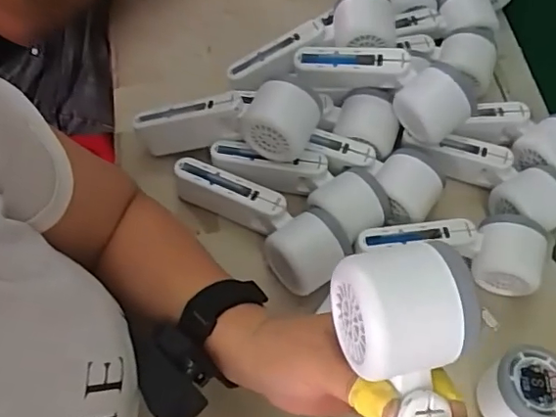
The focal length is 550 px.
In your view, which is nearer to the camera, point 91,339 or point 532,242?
point 91,339

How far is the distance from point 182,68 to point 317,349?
364mm

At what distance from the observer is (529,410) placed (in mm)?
387

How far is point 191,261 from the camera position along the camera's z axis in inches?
14.94

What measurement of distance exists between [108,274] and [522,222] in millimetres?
331

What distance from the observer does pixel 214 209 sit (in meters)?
0.50

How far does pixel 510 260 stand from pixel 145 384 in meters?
0.30

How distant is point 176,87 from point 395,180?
0.771 feet

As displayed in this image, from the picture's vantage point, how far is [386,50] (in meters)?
0.48

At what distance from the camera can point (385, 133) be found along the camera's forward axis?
0.50 m

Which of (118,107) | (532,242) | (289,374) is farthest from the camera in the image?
(118,107)

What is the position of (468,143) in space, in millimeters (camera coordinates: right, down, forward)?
(178, -61, 505)

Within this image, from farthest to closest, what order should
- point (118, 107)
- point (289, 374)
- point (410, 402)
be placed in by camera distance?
point (118, 107) → point (289, 374) → point (410, 402)

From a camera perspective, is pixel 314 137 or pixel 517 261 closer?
pixel 517 261

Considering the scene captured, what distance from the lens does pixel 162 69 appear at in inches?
21.87

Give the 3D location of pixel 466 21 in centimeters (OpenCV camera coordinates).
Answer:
(19.6, -19.5, 56.0)

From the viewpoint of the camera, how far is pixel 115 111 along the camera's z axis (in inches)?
21.34

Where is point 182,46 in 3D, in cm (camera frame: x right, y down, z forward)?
(-9.8, -16.6, 57.2)

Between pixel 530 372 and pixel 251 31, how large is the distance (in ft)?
1.39

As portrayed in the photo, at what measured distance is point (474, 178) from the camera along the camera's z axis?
51.4cm

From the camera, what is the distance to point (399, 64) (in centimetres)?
47.7

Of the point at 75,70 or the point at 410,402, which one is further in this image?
the point at 75,70

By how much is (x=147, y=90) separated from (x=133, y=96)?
14mm
